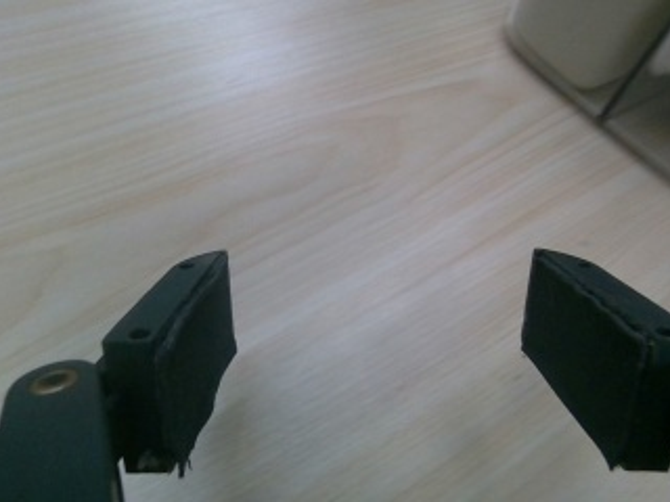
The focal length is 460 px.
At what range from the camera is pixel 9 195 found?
0.151 meters

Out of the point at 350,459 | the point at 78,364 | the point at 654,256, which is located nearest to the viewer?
the point at 78,364

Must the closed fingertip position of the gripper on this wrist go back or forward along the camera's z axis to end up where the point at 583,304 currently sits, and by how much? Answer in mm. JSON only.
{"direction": "back", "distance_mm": 35}

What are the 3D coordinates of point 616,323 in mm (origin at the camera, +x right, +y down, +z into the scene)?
(44, 11, 70)

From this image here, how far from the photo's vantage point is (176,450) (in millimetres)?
70

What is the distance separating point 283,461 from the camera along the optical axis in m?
0.117

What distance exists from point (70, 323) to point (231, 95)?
0.105 m

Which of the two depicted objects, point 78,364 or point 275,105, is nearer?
point 78,364

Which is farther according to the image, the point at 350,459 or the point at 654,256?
the point at 654,256

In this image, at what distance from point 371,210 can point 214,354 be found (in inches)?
3.48

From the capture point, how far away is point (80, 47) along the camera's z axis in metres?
0.191

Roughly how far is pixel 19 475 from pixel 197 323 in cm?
3.5

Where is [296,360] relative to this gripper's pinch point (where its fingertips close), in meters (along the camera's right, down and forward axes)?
(-0.021, 0.024, 0.018)

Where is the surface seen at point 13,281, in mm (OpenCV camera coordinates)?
(-97, 9, 136)

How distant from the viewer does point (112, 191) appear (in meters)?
0.156

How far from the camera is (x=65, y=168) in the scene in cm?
15.9

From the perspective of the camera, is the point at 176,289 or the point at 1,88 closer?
the point at 176,289

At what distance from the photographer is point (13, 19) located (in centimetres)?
19.6

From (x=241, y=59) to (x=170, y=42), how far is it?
0.033 m

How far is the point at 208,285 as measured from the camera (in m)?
0.085

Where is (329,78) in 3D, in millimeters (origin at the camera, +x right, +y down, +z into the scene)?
(-2, -74, 195)

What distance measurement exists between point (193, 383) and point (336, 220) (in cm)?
9.0

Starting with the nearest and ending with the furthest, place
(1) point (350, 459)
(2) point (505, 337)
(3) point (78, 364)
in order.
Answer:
(3) point (78, 364), (1) point (350, 459), (2) point (505, 337)

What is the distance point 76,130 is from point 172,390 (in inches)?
5.45

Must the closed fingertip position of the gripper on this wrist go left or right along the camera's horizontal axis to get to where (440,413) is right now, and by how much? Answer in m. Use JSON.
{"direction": "right", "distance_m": 0.020}

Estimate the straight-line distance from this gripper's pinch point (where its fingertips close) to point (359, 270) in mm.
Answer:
35

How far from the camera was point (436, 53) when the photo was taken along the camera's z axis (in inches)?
8.31
